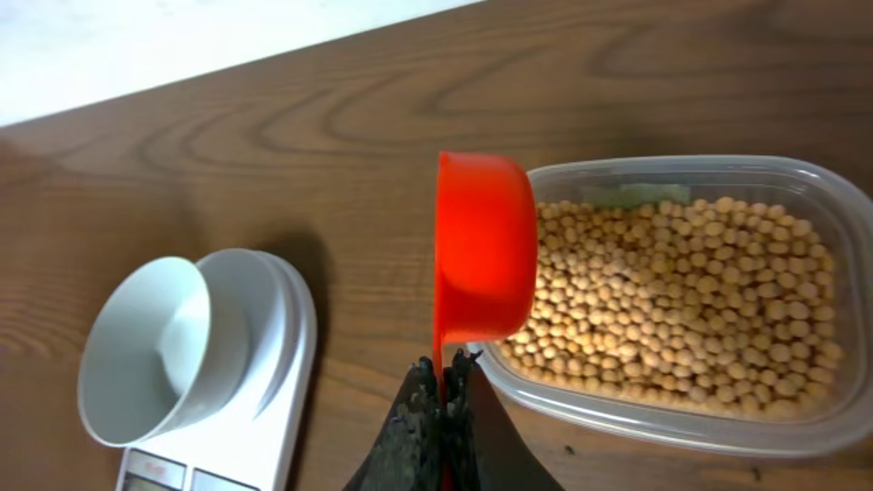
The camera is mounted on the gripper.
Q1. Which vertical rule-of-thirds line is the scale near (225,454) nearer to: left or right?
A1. Left.

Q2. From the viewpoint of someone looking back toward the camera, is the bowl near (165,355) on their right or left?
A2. Right.

